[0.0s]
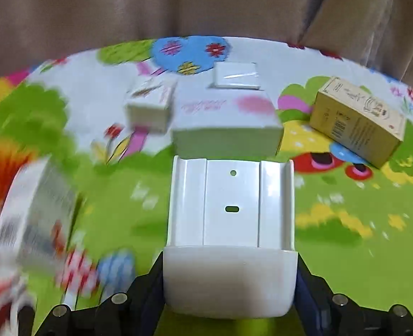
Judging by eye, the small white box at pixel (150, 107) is 0.18 metres from the camera.
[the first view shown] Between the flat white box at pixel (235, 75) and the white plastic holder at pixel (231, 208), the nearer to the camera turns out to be the white plastic holder.
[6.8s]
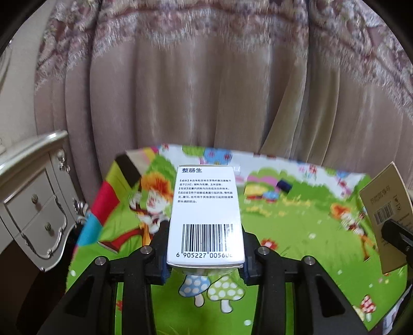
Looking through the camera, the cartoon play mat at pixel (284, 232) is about 0.32 metres away.
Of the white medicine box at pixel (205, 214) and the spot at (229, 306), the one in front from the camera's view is the white medicine box at pixel (205, 214).
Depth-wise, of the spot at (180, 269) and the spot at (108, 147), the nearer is the spot at (180, 269).
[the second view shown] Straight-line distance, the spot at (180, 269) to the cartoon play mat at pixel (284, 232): 0.32 metres.
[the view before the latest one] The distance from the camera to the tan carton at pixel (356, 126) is 0.17 metres.
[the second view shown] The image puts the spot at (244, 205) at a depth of 0.41 metres.
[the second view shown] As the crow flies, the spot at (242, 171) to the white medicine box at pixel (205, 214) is 0.47 metres.
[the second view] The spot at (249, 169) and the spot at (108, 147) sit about 0.50 metres from each other.
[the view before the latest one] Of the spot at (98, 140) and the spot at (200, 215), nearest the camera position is the spot at (200, 215).
